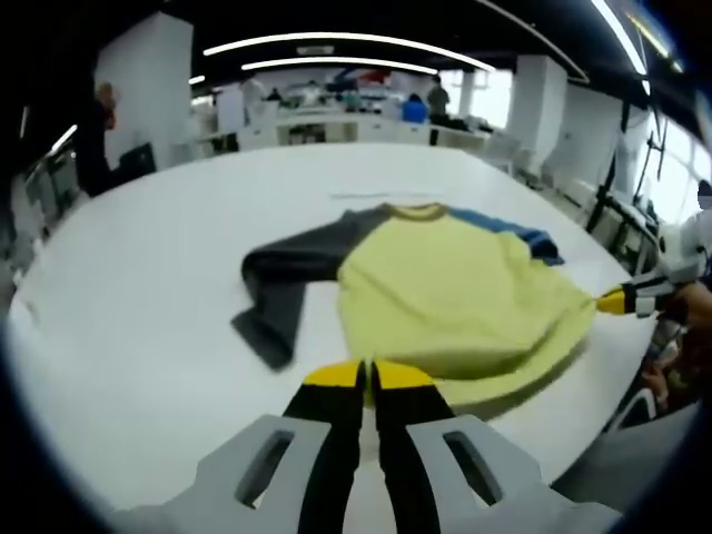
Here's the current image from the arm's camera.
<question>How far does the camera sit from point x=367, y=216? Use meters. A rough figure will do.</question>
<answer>approx. 0.41 m</answer>
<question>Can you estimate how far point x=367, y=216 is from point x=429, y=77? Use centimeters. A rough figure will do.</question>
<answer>approx. 671 cm</answer>
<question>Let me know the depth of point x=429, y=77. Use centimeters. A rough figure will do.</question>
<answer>approx. 474 cm</answer>
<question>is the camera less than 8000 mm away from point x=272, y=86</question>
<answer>yes</answer>
